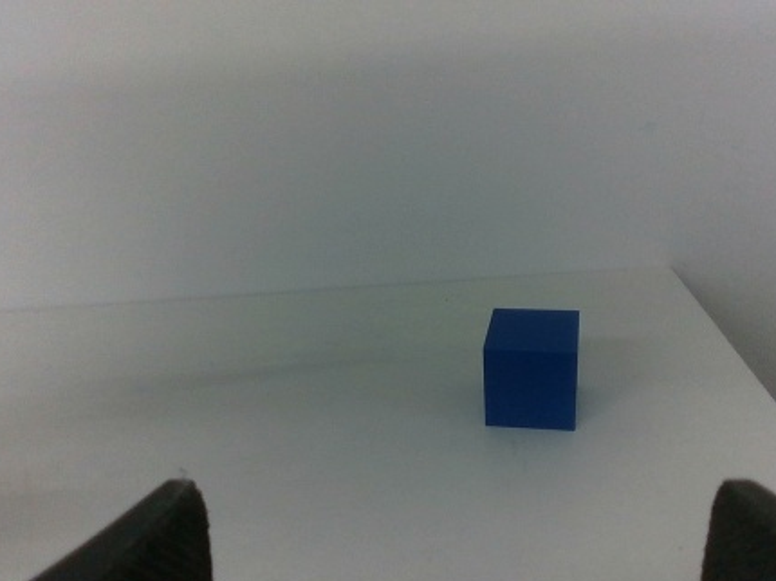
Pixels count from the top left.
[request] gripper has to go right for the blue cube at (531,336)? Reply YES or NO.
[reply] YES.
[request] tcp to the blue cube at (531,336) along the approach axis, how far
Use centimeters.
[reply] 32.3
